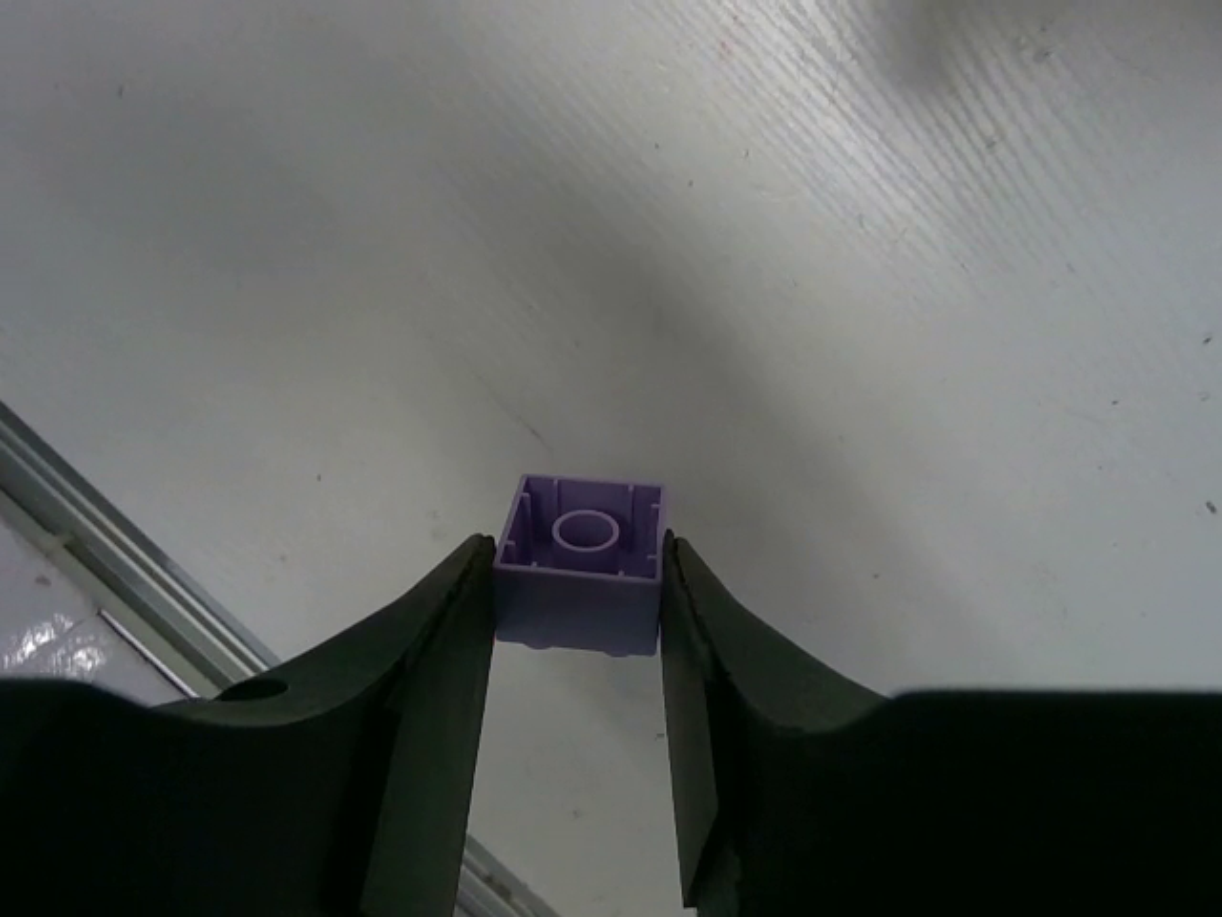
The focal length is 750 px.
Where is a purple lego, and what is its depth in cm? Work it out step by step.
Position in the image: (579, 553)
Opposite edges: (572, 647), (585, 479)
Apparent span = sqrt((585 - 572)^2 + (647 - 479)^2) = 169 px
Actual span: about 3.5 cm
Depth = focal length * actual span / apparent span = 750 * 3.5 / 169 = 15.5 cm
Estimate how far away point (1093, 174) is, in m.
0.198
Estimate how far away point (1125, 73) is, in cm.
18.9
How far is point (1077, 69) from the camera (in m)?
0.191
